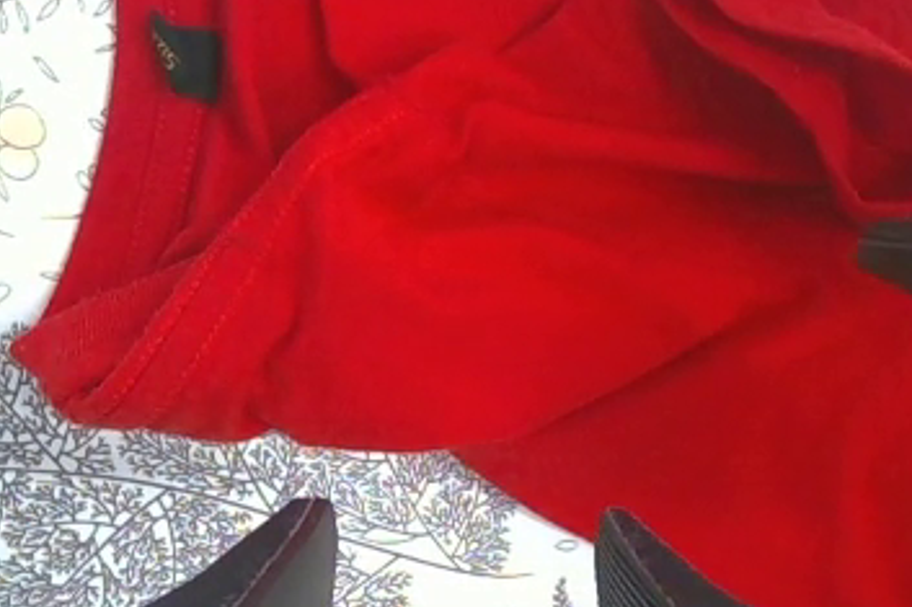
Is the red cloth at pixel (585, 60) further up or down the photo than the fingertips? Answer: up
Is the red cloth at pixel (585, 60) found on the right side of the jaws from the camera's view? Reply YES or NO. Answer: YES
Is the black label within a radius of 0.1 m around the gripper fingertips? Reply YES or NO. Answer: NO
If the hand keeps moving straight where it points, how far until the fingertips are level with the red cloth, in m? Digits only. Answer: 0.153
